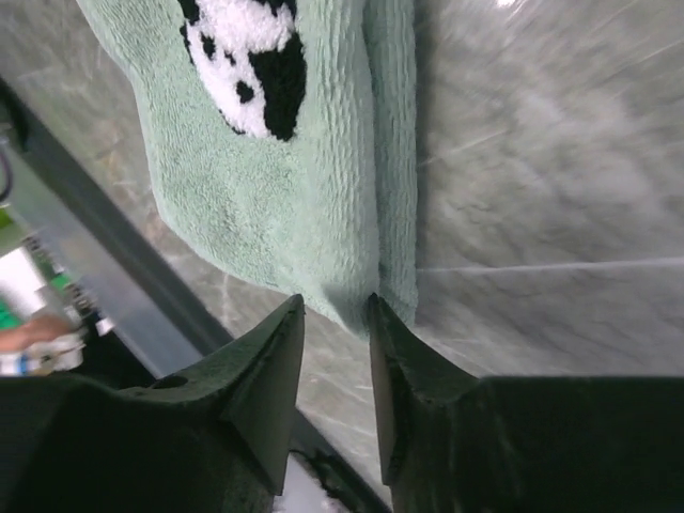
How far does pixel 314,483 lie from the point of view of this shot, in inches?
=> Around 16.1 in
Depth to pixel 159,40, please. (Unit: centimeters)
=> Around 15.5 cm
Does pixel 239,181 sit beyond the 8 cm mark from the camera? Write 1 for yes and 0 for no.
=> 1
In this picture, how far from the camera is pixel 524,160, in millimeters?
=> Around 109 mm
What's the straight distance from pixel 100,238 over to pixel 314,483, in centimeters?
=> Around 33.0 cm
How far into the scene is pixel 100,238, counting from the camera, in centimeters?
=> Around 43.4 cm
